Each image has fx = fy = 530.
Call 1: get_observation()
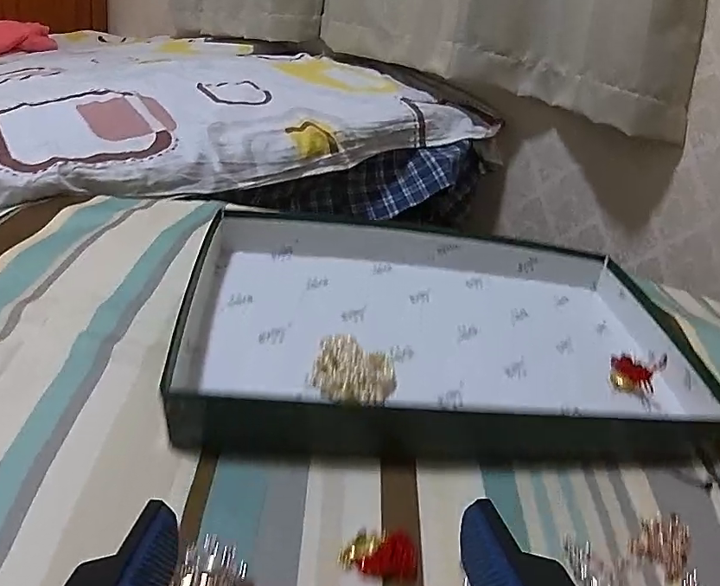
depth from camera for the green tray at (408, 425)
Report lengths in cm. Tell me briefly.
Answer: Depth: 22.8cm.
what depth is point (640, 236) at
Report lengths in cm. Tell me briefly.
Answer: Roughly 91.9cm from the viewpoint.
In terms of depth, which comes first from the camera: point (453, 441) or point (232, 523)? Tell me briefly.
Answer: point (232, 523)
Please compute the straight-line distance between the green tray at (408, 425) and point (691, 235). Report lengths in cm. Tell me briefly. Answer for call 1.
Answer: Approximately 87.2cm.
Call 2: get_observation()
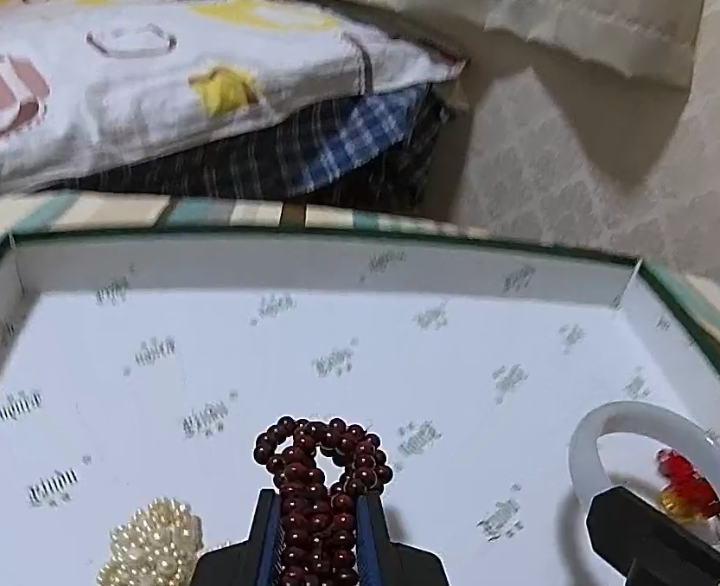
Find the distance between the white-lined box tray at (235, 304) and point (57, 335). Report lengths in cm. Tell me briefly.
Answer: Looks like 8.1cm.
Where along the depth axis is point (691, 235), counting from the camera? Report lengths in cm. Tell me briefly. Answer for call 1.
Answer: 84.4cm from the camera.
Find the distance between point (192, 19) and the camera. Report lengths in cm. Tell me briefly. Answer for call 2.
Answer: About 71.9cm.
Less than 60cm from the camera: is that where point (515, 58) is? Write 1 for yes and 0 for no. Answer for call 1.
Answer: 0
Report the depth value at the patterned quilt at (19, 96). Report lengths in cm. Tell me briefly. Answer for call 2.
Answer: It's 46.0cm away.
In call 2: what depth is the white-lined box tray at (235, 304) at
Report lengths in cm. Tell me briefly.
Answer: It's roughly 23.5cm from the lens.
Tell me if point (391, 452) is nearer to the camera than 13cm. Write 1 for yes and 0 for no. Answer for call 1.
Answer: 0
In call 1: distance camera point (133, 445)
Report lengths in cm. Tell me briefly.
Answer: 22.0cm or so.
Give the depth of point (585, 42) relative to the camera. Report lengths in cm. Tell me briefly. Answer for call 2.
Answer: Somewhere near 65.3cm.
